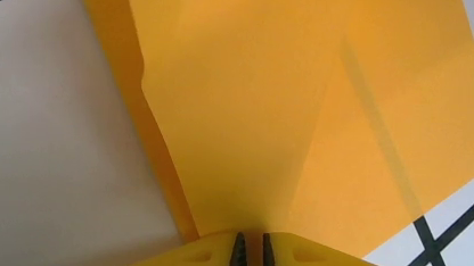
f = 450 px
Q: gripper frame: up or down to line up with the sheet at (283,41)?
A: up
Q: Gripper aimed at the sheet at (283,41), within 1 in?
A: no
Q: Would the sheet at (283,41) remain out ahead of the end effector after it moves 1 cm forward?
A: yes
